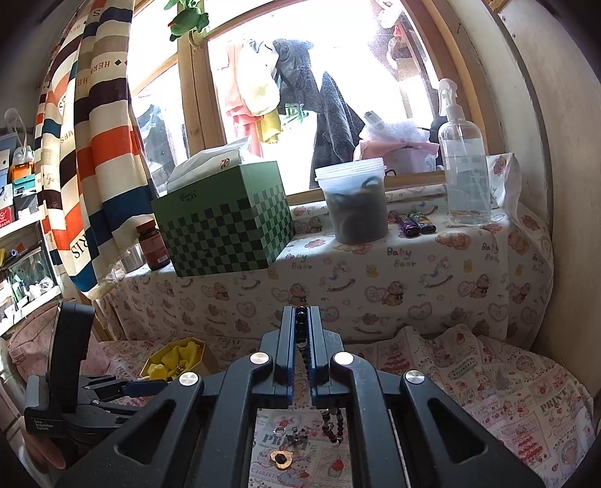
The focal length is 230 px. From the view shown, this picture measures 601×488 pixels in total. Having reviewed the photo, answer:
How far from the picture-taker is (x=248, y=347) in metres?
0.366

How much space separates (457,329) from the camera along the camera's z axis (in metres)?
0.252

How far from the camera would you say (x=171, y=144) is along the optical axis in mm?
734

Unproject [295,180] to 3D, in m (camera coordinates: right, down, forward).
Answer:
(-0.020, -0.253, 0.771)

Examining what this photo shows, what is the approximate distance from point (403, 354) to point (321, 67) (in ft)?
2.890

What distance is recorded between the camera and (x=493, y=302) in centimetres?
23.5

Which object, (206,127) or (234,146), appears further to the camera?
(206,127)

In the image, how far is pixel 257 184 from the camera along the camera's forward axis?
0.927 ft

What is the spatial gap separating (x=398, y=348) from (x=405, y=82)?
0.978 m

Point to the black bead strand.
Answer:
(332, 424)

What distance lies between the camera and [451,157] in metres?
0.252

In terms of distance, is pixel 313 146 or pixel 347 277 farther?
pixel 313 146

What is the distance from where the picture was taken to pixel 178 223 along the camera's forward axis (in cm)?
29.9

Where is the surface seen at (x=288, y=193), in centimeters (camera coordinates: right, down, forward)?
(-2.6, -12.2, 46.1)

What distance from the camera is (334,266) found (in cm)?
29.3

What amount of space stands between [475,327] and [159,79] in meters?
0.948

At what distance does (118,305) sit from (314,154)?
2.569 ft

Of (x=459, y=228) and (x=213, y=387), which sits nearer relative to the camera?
(x=213, y=387)
